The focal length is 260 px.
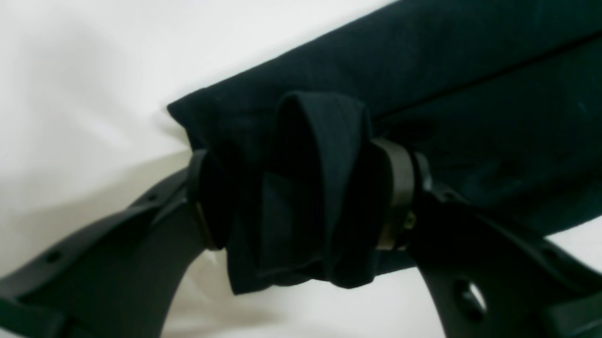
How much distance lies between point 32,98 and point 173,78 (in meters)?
0.081

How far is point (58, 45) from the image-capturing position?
0.414 ft

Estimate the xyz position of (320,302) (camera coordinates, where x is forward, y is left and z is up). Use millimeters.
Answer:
(152, -9, -78)

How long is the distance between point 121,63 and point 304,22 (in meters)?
0.093

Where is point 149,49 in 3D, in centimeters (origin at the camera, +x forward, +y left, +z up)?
(12.3, 7.6, 5.9)

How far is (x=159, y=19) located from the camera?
0.120 metres

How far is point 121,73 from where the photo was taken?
12.6cm

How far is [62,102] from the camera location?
13.2 cm

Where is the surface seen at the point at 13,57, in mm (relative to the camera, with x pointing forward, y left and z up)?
(130, 153, 60)

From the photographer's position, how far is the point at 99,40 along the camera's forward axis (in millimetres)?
124

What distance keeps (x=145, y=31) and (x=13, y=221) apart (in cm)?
14.2

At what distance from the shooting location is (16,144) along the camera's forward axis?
0.139 meters

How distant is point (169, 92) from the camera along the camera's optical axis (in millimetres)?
127

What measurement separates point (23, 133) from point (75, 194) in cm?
4.3

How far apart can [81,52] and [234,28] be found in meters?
0.079

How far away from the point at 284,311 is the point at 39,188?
0.159m

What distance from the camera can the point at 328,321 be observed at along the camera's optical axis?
6.03 inches

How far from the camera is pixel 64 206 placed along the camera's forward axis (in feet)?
0.471
